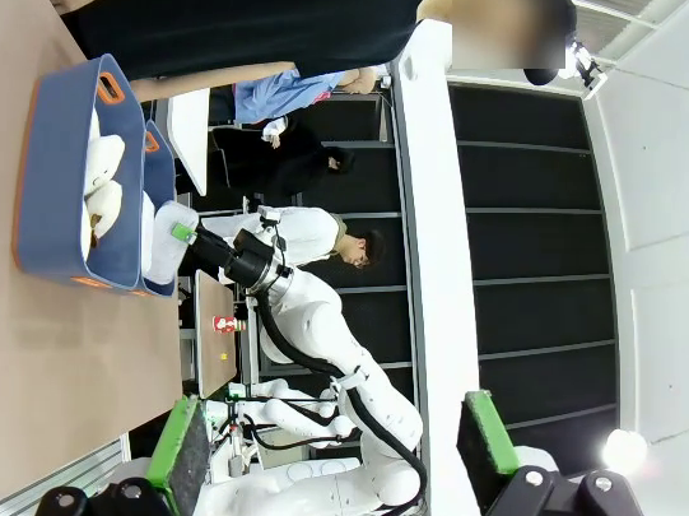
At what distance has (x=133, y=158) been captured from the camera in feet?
2.070

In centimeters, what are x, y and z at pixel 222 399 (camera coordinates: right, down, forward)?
(-59.6, 68.6, 212.4)

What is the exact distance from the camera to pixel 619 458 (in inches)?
101.89

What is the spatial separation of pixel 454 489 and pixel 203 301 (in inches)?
128.27

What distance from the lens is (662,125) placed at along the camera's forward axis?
10.172 feet

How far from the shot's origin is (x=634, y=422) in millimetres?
3445

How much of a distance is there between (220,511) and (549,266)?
3995 millimetres

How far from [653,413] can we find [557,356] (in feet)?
3.719

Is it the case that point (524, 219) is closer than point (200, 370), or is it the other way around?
point (200, 370)

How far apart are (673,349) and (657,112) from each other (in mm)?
1970

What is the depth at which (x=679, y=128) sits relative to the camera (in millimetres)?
2893

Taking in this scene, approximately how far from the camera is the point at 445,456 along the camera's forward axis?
3977 mm

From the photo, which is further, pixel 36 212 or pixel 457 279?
pixel 457 279

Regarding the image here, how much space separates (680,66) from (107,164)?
3.991m

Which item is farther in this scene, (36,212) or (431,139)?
(431,139)

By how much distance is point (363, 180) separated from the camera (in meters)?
4.543

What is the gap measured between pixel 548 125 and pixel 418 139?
1.412 meters

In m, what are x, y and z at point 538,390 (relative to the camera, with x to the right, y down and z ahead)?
(1.858, 1.246, 4.024)

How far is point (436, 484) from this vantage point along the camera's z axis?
3.938m

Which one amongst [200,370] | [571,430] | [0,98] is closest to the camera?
[0,98]

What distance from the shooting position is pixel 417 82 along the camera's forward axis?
4.390m

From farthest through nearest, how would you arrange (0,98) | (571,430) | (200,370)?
1. (571,430)
2. (200,370)
3. (0,98)

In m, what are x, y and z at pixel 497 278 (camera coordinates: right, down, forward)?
(1.430, 0.181, 4.158)
